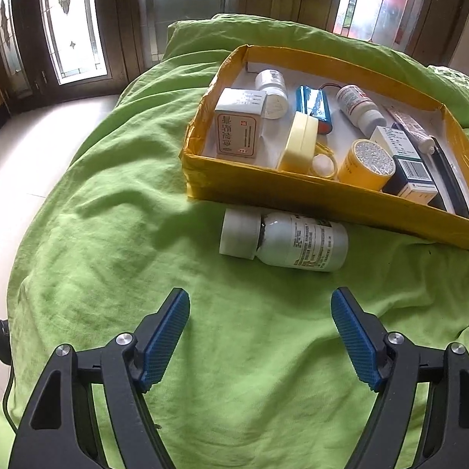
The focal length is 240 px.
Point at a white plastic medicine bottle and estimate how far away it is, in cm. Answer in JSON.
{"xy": [283, 239], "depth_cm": 13.5}
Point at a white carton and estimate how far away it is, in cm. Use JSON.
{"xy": [238, 113], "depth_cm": 14.9}
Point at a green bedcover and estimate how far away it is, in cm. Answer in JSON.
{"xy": [262, 391], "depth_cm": 10.3}
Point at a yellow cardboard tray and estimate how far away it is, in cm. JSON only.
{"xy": [219, 180], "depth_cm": 14.2}
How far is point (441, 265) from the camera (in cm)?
16.3
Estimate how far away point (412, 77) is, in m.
0.27
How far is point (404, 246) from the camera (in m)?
0.16
